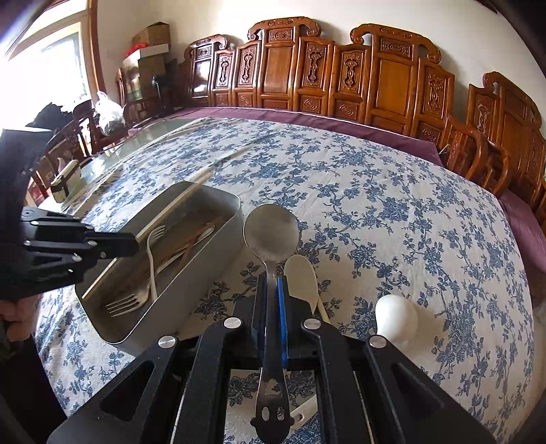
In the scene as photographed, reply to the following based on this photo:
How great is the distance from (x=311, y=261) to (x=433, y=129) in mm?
1112

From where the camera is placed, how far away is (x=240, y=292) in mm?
210

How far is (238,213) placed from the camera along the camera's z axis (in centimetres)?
21.7

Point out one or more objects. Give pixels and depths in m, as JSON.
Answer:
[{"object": "spoon", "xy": [271, 231], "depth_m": 0.158}]

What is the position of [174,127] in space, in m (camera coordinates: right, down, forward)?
(-0.378, -0.400, 0.681)

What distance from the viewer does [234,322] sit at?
78 mm

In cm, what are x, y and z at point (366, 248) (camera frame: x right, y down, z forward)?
(11.7, 2.2, 24.0)

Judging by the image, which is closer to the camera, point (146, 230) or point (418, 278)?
point (418, 278)

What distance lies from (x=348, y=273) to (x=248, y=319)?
6.54 inches

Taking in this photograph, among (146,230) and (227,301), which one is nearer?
(227,301)

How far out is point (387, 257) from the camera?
0.755 feet

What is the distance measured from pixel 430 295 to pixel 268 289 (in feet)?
0.683

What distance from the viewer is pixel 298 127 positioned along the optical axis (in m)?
0.554

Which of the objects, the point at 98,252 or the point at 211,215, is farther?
the point at 211,215

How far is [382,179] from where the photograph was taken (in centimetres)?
35.2

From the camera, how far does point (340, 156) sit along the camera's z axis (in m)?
0.419

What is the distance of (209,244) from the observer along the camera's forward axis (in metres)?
0.187

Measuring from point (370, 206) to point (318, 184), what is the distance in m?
0.094
